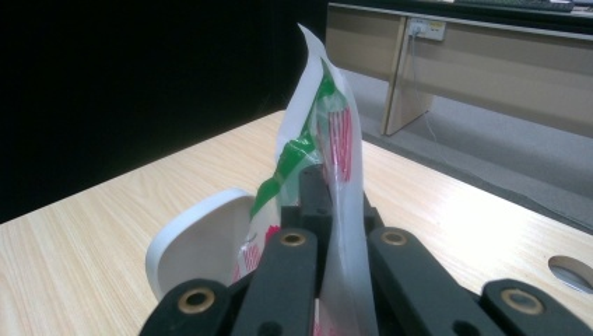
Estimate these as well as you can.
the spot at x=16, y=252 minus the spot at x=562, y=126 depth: -1.0m
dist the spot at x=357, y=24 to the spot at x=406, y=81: 0.4m
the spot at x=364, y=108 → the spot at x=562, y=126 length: 1.1m
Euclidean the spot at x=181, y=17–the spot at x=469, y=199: 0.8m
